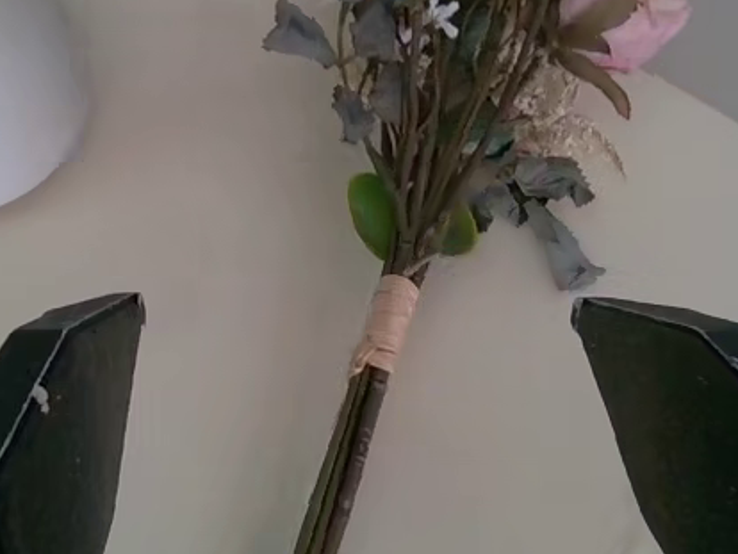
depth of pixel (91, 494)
0.077 m.
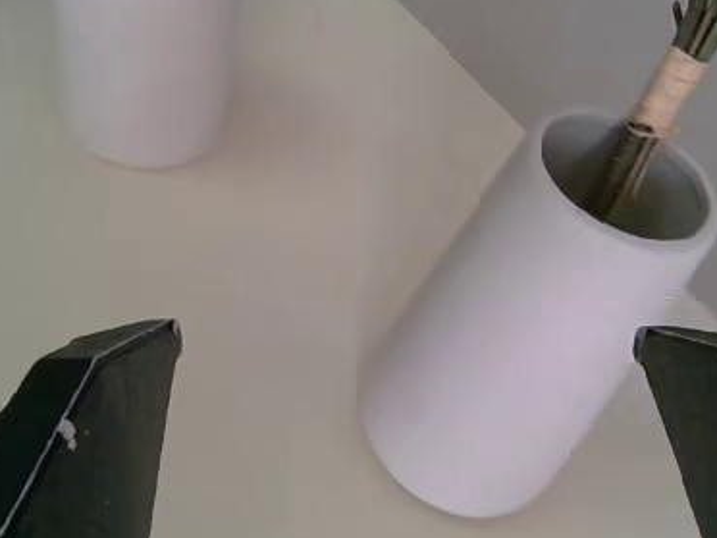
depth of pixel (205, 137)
0.357 m.
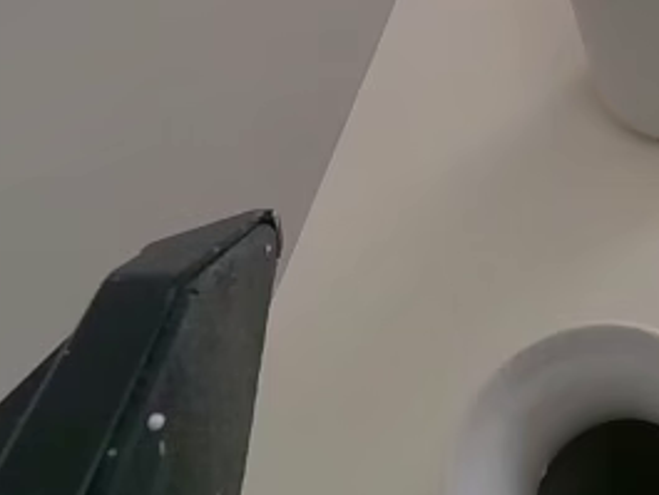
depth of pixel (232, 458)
0.090 m.
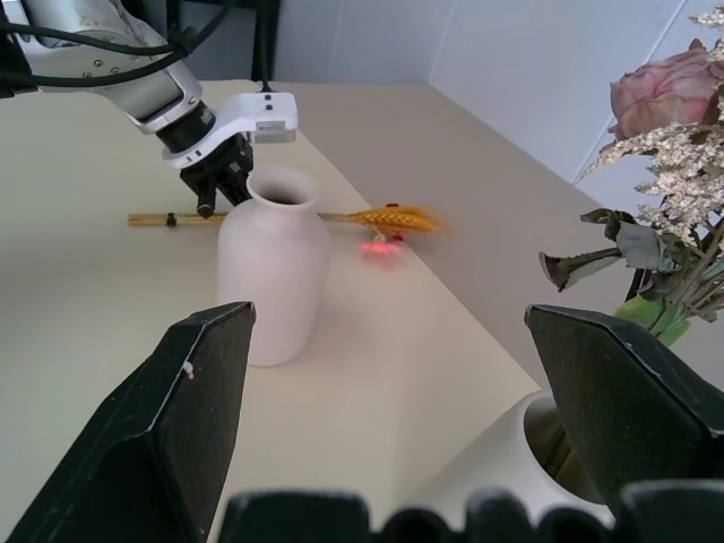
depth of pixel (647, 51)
0.603 m.
